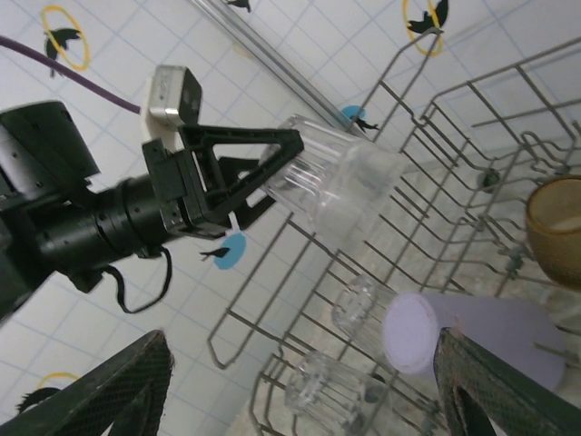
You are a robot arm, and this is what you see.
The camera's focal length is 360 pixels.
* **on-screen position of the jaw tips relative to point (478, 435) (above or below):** above
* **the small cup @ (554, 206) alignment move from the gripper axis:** 0.182 m right and 0.030 m down
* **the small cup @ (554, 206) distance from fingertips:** 0.245 m
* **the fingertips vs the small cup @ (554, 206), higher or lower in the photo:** lower
